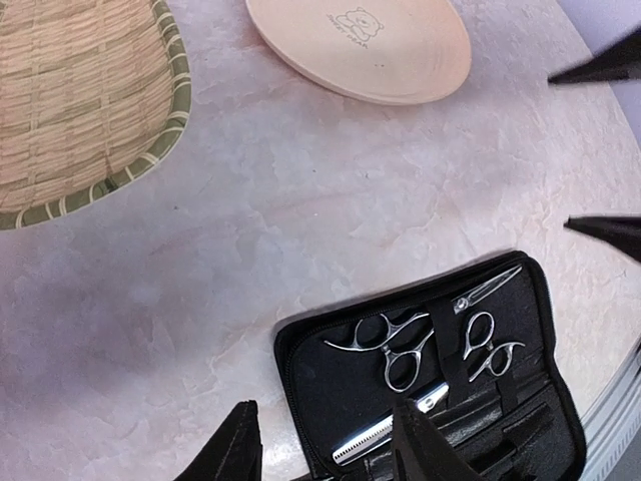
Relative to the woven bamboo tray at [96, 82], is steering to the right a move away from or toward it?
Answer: away from
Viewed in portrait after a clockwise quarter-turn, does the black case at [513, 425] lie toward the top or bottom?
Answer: bottom
